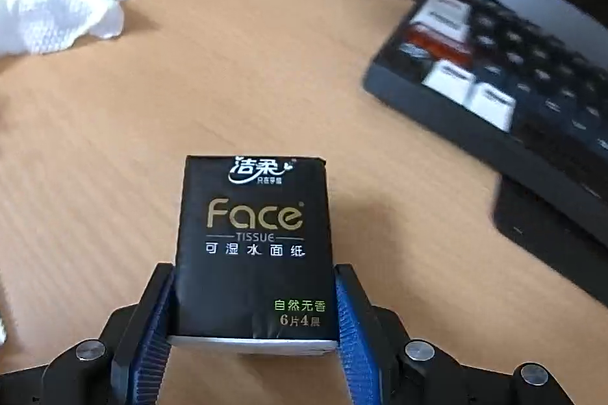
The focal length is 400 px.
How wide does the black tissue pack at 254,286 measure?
44 mm
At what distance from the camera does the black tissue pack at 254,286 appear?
105 mm
